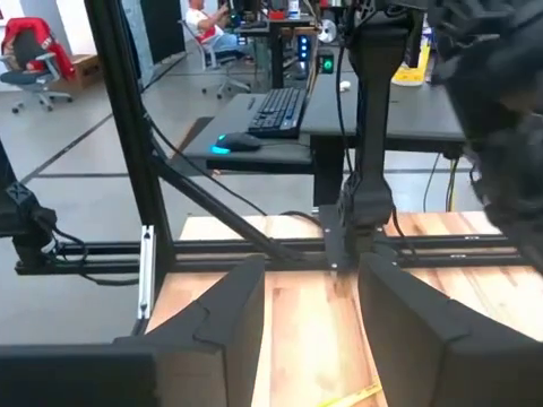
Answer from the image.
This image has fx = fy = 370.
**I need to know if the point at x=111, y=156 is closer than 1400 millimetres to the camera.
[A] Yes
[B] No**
B

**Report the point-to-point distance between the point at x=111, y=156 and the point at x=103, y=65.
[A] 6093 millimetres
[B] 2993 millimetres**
B

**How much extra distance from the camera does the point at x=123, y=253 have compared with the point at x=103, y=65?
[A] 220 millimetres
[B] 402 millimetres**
A

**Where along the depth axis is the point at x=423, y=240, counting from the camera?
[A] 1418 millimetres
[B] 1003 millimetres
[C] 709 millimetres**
C

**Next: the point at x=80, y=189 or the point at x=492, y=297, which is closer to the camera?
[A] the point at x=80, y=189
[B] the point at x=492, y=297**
B

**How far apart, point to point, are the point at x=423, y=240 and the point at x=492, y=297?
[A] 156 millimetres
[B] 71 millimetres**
A

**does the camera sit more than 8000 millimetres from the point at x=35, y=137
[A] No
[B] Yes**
A

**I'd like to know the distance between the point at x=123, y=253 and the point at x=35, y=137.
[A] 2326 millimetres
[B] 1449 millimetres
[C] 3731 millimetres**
C

